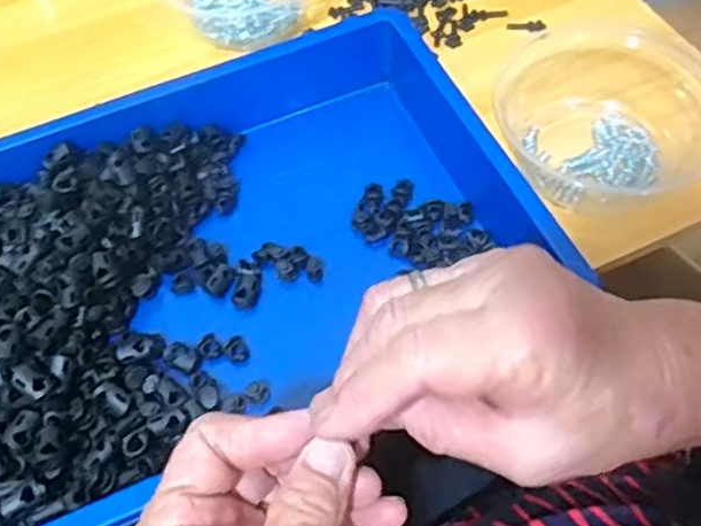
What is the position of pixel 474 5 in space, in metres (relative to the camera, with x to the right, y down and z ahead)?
(0.100, -0.208, 0.563)

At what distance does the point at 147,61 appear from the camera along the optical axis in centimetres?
57.3

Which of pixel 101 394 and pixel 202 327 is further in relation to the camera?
pixel 202 327

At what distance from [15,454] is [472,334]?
0.839 ft

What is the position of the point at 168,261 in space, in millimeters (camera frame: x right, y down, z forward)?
(-111, -2, 440)

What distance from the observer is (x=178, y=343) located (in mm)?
422

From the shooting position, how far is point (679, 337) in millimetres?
274

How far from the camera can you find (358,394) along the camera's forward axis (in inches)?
9.86

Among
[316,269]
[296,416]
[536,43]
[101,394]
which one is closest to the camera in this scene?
[296,416]

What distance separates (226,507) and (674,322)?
0.600 ft

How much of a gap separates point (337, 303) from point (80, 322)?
14.6 cm

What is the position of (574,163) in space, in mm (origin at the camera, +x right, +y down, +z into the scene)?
(148, -67, 476)

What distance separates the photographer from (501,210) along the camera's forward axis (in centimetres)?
45.6

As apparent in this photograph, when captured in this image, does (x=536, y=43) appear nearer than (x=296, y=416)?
No

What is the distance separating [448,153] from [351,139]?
67 mm

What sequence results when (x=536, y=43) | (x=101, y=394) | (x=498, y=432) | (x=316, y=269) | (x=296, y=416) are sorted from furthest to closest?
(x=536, y=43)
(x=316, y=269)
(x=101, y=394)
(x=296, y=416)
(x=498, y=432)

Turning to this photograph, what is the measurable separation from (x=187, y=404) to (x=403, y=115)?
0.785 ft

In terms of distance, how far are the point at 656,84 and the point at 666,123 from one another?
0.03 m

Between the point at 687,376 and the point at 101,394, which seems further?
the point at 101,394

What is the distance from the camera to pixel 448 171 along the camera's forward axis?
1.575 ft

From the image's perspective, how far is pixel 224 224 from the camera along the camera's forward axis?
1.544 ft

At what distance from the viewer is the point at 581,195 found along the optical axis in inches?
18.53

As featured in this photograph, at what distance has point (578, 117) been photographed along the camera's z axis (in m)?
0.49
